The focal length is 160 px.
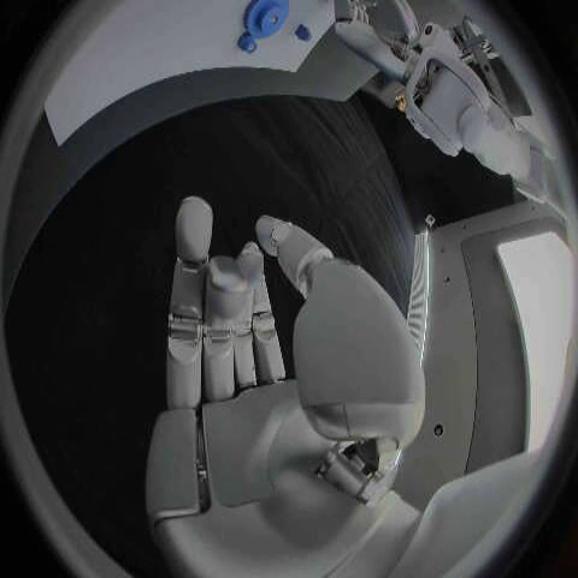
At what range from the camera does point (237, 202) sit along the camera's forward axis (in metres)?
0.610

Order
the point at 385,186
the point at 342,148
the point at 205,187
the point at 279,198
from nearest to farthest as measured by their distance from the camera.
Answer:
the point at 205,187, the point at 279,198, the point at 342,148, the point at 385,186

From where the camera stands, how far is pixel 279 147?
745 mm

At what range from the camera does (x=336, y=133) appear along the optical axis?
106.4 centimetres

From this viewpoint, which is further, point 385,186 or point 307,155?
point 385,186

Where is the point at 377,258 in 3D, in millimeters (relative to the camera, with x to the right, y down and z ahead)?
(810, -210, 1270)

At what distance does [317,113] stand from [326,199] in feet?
2.044

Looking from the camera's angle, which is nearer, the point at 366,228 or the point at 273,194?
the point at 273,194

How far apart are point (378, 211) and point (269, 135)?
1.198m

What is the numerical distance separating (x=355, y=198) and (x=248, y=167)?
0.883m

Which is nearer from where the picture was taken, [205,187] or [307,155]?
[205,187]

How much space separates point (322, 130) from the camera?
0.959 m

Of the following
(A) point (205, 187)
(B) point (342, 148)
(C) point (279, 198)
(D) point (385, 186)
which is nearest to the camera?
(A) point (205, 187)

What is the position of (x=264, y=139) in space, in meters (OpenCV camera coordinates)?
(-0.103, -0.608, 0.689)

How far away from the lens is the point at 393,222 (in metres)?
1.582

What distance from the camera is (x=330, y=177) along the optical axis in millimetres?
965

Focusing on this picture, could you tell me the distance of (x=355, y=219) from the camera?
1106mm

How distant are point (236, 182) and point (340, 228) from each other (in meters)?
0.677

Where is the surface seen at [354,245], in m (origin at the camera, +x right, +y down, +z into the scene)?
(0.496, -0.245, 1.071)

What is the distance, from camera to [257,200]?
0.663 metres

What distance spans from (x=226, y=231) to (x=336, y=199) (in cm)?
75.7

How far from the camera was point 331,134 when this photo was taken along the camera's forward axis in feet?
3.352

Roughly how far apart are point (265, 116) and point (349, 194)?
0.737 meters
